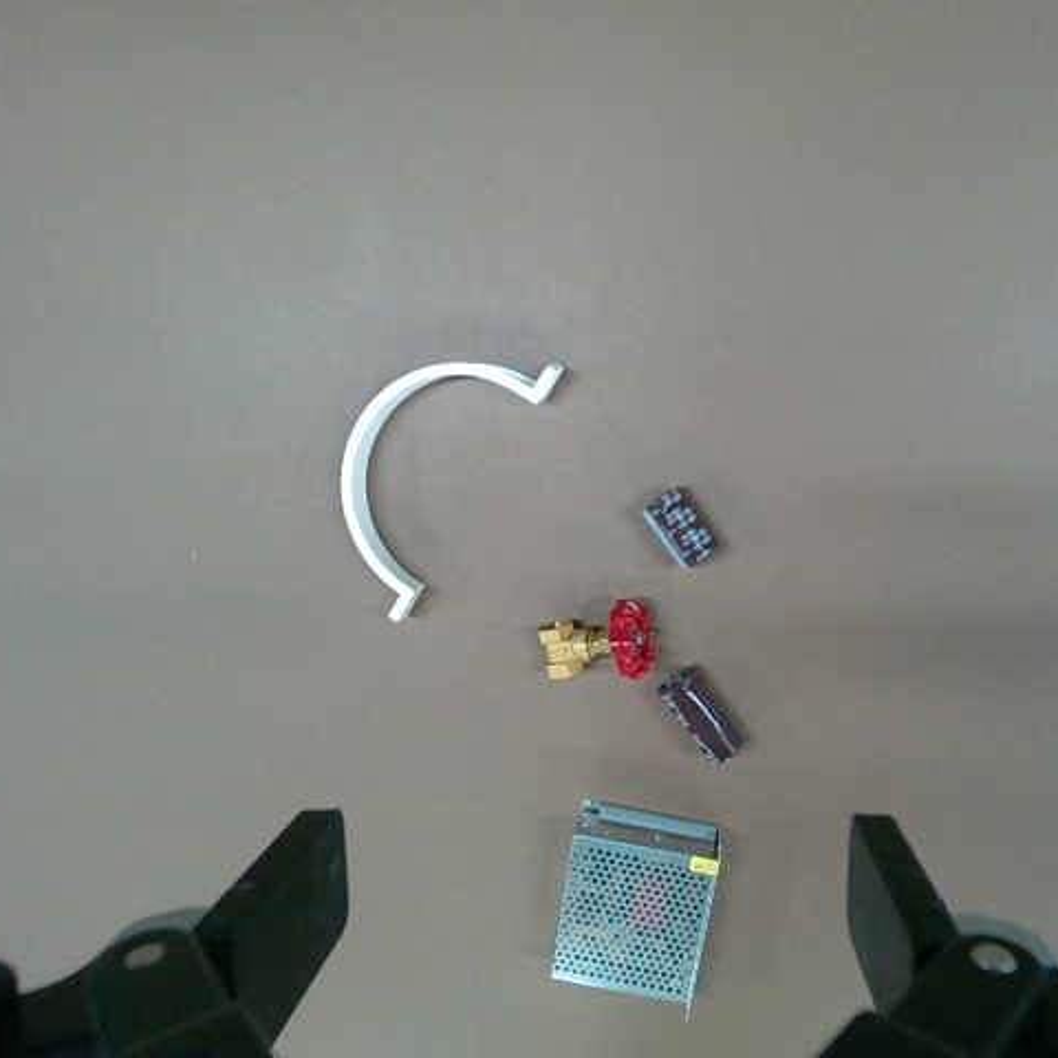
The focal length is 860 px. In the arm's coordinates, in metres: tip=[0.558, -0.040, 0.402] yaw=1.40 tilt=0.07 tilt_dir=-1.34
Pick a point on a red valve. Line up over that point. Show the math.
Red valve: at (631, 622)
Going straight down, the gripper lands at: (674, 560)
Offset right in the image ≈ -0.027 m
Offset up in the image ≈ -0.034 m
Image right, in the arm's axes = (cos(yaw), sin(yaw)) = (cos(1.40), sin(1.40)) = (0.170, 0.985)
Image up, in the arm's axes = (-sin(yaw), cos(yaw)) = (-0.985, 0.170)
Move = offset right × image right + offset up × image up = -0.027 × (0.170, 0.985) + (-0.034) × (-0.985, 0.170) = (0.029, -0.032) m
Goal = tip + move = (0.558, -0.040) + (0.029, -0.032) = (0.587, -0.072) m
Length of the move = √(0.029² + (-0.032)²) = 0.043 m
Lined up to begin with (within 0.02 m)? 0.043 ≥ 0.02, so no
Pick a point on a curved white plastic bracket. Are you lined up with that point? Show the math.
Curved white plastic bracket: at (406, 585)
Going straight down, the gripper lands at: (674, 560)
Offset right in the image ≈ -0.176 m
Offset up in the image ≈ -0.011 m
Image right, in the arm's axes = (cos(yaw), sin(yaw)) = (cos(1.40), sin(1.40)) = (0.170, 0.985)
Image up, in the arm's axes = (-sin(yaw), cos(yaw)) = (-0.985, 0.170)
Move = offset right × image right + offset up × image up = -0.176 × (0.170, 0.985) + (-0.011) × (-0.985, 0.170) = (-0.019, -0.175) m
Goal = tip + move = (0.558, -0.040) + (-0.019, -0.175) = (0.539, -0.215) m
Length of the move = √((-0.019)² + (-0.175)²) = 0.176 m
Lined up (within 0.02 m)? 0.176 ≥ 0.02, so no
